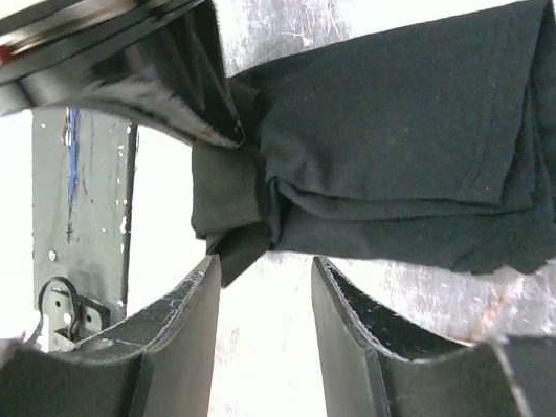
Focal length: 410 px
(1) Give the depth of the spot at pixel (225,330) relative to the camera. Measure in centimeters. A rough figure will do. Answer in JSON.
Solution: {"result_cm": 28}
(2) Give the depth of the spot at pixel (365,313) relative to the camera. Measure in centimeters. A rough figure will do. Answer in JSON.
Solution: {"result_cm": 9}
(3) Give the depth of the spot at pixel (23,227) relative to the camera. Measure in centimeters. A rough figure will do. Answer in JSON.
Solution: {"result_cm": 37}
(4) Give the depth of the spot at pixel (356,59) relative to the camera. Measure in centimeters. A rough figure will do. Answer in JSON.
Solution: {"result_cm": 20}
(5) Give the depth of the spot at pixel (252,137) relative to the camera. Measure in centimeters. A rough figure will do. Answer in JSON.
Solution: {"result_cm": 23}
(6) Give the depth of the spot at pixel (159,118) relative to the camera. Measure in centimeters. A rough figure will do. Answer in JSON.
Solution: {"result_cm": 19}
